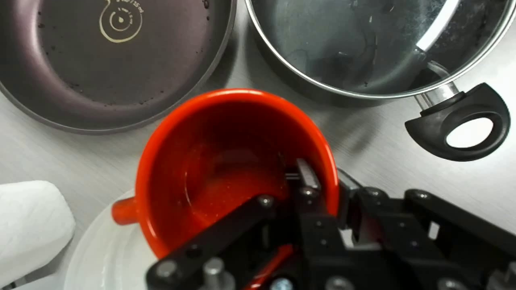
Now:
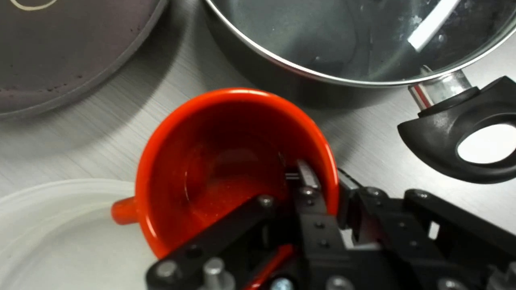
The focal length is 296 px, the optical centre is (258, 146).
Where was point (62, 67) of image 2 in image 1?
[148, 85]
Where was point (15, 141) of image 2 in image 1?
[120, 143]
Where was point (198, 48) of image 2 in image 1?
[249, 62]
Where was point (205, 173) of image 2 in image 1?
moved
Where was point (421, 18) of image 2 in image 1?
[427, 23]
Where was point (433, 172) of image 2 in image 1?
hidden
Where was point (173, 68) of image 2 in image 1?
[230, 79]
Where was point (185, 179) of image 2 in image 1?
moved
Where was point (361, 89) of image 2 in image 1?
[379, 100]
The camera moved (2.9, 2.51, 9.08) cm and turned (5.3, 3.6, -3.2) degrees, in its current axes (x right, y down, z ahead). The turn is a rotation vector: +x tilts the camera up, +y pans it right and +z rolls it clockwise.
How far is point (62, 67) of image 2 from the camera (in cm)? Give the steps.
In image 1: (148, 85)
Lens distortion: small
Without the rotation = (148, 85) rotated by (-5.3, -3.6, 3.2) degrees = (131, 105)
Disparity in x = 131 - 62 = 69 px
Pixels from centre = 131 - 258 = -127 px
Depth = (focal length * move right - pixels from centre * move ahead) / disparity = (296 * 2.9 - (-127) * 9.08) / 69 = (858.4 - (-1153.16)) / 69 = 2011.56 / 69 = 29.2 cm
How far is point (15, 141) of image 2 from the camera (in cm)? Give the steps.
In image 1: (120, 143)
Lens distortion: small
Without the rotation = (120, 143) rotated by (-5.3, -3.6, 3.2) degrees = (96, 162)
Disparity in x = 96 - 15 = 81 px
Pixels from centre = 96 - 258 = -162 px
Depth = (focal length * move right - pixels from centre * move ahead) / disparity = (296 * 2.9 - (-162) * 9.08) / 81 = (858.4 - (-1470.96)) / 81 = 2329.36 / 81 = 28.8 cm
